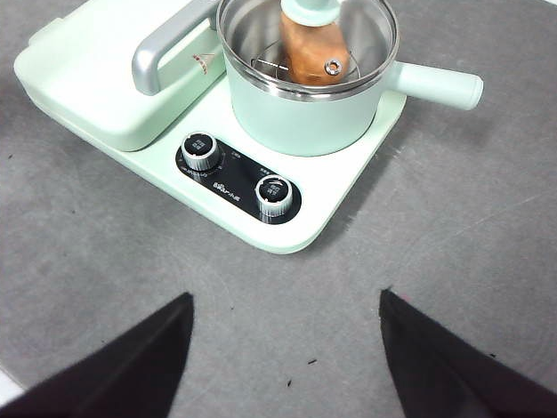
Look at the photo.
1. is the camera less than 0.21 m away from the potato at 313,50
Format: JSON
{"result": false}
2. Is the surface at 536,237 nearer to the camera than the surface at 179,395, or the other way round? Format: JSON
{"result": "surface at 179,395"}
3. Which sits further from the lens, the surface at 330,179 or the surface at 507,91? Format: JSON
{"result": "surface at 507,91"}
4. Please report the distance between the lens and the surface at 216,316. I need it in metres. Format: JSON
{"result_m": 0.377}
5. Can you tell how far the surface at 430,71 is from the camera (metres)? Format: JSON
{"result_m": 0.361}
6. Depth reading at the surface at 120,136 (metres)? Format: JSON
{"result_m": 0.369}
